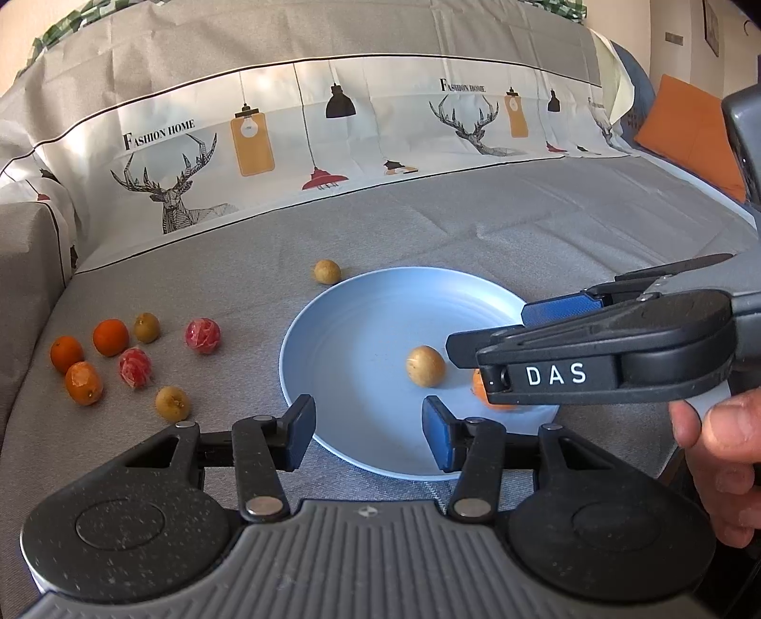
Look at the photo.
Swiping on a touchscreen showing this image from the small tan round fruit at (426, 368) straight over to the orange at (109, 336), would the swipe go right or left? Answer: left
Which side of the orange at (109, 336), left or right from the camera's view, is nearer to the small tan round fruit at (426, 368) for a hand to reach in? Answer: right
